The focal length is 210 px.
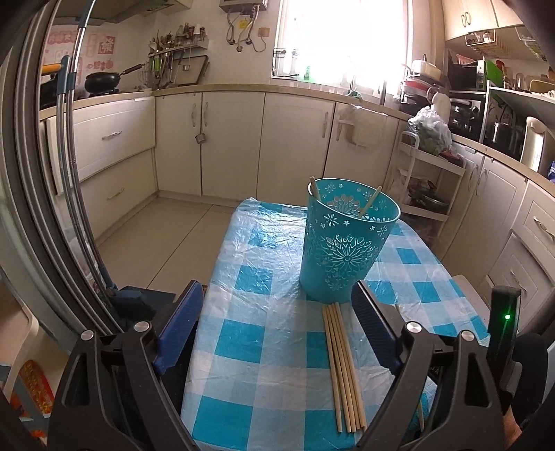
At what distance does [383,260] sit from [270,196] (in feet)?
3.127

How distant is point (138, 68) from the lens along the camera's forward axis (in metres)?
0.848

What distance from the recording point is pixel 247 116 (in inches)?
41.17

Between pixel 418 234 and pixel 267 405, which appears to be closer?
pixel 267 405

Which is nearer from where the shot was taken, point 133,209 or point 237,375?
point 237,375

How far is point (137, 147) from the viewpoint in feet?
3.294

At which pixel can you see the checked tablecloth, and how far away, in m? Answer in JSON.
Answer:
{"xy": [264, 312], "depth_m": 0.281}

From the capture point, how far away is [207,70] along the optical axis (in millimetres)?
1320

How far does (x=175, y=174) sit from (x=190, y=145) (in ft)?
0.785

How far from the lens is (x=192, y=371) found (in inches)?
7.37

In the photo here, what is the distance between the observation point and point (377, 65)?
1.200 metres

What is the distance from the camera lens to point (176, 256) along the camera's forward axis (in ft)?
3.115

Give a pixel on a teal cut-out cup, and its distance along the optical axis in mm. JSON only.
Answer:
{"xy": [347, 243], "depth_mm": 235}

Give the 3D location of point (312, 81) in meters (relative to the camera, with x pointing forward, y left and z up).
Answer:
(1.360, -0.284, 1.117)

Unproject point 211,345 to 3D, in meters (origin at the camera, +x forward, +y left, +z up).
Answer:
(0.224, 0.080, -0.146)

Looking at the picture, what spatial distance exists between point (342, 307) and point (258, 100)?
42.08 inches

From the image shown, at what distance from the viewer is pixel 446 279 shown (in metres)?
0.350

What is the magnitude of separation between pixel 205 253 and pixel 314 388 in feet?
2.963

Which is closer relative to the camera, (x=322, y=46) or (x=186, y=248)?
(x=186, y=248)
